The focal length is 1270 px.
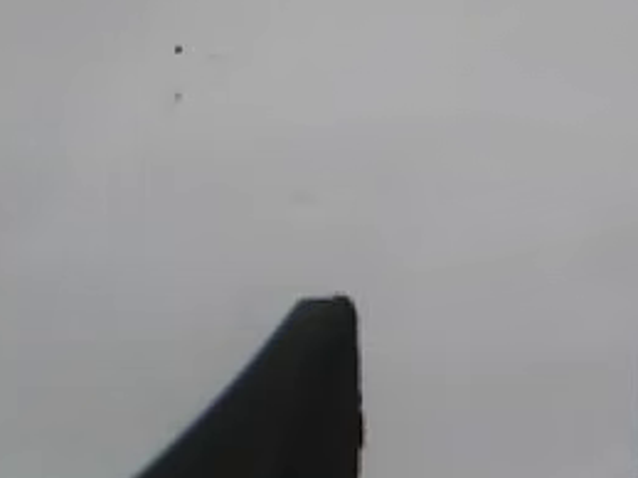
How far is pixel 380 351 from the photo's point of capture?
1.196 feet

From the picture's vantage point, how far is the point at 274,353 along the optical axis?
0.358ft

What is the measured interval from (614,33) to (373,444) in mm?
157

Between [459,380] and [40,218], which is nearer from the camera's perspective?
[459,380]

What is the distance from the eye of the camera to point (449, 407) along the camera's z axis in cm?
35.4

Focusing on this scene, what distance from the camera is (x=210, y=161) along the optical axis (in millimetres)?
402

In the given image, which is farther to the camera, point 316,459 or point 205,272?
point 205,272

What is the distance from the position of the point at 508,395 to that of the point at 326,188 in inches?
3.39

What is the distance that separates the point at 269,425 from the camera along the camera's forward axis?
9.7 centimetres

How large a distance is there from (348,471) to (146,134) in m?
0.30

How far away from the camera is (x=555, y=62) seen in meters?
0.41

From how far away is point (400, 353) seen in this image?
0.36 m

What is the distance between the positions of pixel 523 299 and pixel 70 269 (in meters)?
0.13

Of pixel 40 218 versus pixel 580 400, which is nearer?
pixel 580 400

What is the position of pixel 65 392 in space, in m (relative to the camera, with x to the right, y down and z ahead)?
(-0.068, 0.041, 0.371)

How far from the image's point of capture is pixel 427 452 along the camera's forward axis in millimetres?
349

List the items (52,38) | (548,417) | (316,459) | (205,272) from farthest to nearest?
(52,38) → (205,272) → (548,417) → (316,459)

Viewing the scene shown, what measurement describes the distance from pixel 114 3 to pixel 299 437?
35.8 centimetres

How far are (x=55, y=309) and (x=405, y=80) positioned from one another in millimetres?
126

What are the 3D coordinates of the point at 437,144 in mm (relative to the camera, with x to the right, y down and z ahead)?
(36, -29, 395)

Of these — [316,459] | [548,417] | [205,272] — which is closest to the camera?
[316,459]

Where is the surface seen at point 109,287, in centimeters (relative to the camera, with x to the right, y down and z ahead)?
(-5.9, 1.3, 38.5)

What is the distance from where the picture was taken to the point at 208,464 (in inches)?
3.67
